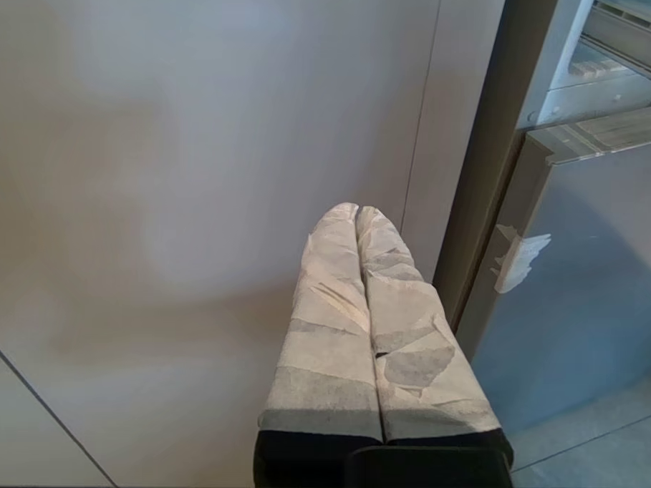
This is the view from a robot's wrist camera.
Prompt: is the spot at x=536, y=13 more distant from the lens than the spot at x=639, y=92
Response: no

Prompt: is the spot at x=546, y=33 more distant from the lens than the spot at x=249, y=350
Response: no

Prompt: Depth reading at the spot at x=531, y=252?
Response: 531 mm

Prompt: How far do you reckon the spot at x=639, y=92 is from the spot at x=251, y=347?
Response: 540 mm

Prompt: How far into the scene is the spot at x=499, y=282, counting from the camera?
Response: 567 mm

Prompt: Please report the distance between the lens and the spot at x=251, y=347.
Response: 602 mm

